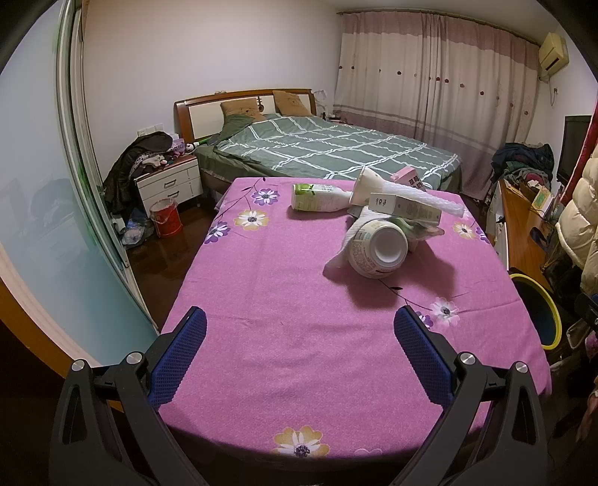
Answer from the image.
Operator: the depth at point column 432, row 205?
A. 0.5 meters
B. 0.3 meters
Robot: B
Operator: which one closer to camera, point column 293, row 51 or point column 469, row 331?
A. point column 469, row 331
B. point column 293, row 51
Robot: A
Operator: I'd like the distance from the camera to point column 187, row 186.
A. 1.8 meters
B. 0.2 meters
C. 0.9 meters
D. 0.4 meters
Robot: A
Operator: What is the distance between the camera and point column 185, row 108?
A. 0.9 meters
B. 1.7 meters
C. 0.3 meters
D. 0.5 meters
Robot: B
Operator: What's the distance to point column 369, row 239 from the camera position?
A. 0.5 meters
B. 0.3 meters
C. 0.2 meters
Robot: B
